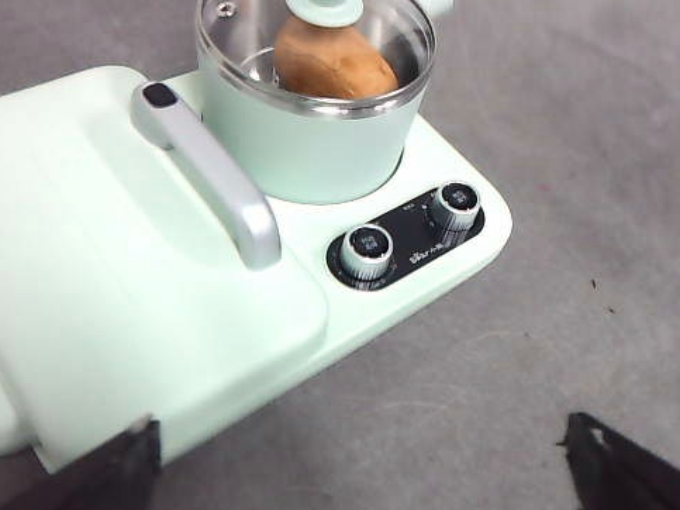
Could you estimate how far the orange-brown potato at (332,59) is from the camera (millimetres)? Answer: approx. 424 millimetres
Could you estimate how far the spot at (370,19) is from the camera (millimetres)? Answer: approx. 442 millimetres
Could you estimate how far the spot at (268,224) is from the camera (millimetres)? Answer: approx. 356 millimetres
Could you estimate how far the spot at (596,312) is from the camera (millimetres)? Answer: approx. 509 millimetres
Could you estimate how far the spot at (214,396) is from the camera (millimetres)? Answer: approx. 330 millimetres
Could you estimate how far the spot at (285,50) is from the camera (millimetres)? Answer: approx. 433 millimetres
